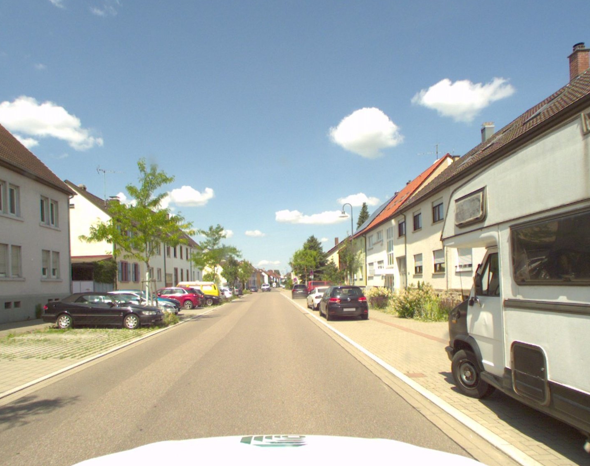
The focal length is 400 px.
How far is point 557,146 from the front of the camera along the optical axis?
3.49 m

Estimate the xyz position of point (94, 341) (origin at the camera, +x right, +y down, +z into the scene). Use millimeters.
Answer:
(-5997, 3185, 11211)

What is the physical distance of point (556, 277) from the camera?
3.88 meters

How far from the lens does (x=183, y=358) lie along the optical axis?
8.33 m

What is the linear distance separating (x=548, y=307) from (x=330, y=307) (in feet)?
44.0

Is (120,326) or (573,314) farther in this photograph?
(120,326)

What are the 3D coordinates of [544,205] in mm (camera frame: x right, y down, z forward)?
(2094, -206, 3618)

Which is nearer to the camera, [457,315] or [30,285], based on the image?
[457,315]

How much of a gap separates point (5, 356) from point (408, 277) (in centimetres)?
2549

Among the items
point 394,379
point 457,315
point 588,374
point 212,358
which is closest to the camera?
point 588,374

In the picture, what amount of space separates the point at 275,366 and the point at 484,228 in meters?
4.38

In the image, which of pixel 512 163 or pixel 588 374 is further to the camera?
pixel 512 163

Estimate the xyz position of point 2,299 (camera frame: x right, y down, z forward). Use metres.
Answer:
(-13.17, 2.94, 16.84)

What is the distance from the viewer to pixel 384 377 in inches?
254

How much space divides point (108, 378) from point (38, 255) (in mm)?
17090

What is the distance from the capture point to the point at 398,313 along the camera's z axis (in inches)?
737

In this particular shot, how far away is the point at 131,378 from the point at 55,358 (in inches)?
130

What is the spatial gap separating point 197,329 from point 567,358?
1278 cm

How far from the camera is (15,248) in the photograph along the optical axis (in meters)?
18.5

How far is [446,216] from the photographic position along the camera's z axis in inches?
219

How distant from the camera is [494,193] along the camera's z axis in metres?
4.36

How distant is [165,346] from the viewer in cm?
1017

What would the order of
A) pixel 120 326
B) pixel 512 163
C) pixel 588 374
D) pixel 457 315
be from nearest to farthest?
pixel 588 374 → pixel 512 163 → pixel 457 315 → pixel 120 326
